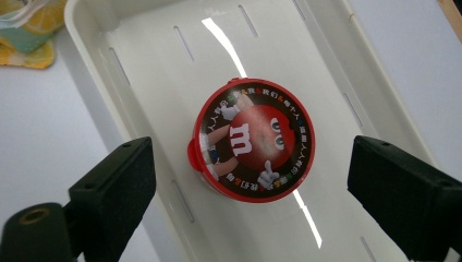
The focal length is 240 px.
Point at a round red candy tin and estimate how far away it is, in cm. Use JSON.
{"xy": [251, 146], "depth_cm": 11.5}
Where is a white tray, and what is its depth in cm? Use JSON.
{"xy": [159, 62], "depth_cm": 19.3}
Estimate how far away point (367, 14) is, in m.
0.25
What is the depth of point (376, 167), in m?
0.08
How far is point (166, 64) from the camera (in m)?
0.19
